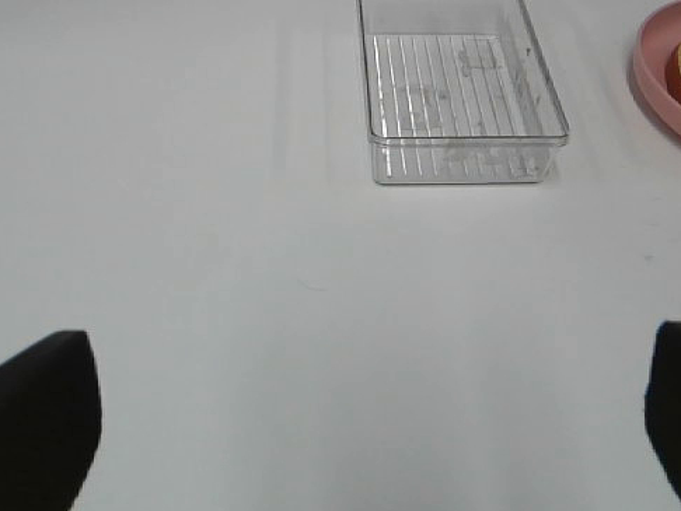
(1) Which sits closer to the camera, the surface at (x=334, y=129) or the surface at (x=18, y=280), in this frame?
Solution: The surface at (x=18, y=280), I think.
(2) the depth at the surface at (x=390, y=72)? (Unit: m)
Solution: The camera is 0.542 m from the surface at (x=390, y=72).
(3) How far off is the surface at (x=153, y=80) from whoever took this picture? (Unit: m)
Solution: It's 0.526 m away.
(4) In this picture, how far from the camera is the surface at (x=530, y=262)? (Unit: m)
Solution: Around 0.433 m.
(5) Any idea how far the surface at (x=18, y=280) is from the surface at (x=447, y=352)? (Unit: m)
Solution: Best guess: 0.251 m.
